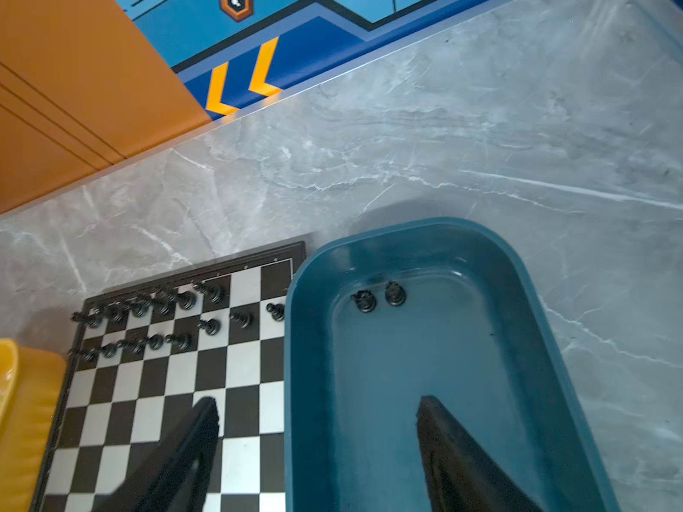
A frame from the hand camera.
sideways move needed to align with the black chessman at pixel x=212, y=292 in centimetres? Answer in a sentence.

Taken left-right from the claw, the black chessman at pixel x=212, y=292 is located 10.4 cm left.

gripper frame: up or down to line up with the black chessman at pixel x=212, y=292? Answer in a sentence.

For pointing at the black chessman at pixel x=212, y=292, the required vertical shift in the end effector's frame is down.

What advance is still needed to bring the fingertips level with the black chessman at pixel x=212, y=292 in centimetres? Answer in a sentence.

In the gripper's forward direction, the gap from the tips to the black chessman at pixel x=212, y=292 measures 18.7 cm.

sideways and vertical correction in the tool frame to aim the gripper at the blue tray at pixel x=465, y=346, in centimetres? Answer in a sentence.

The sideways and vertical offset from the gripper's axis to the blue tray at pixel x=465, y=346 is 11.9 cm right and 8.1 cm down.

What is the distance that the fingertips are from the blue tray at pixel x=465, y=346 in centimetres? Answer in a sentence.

The blue tray at pixel x=465, y=346 is located 18.0 cm from the end effector's fingertips.

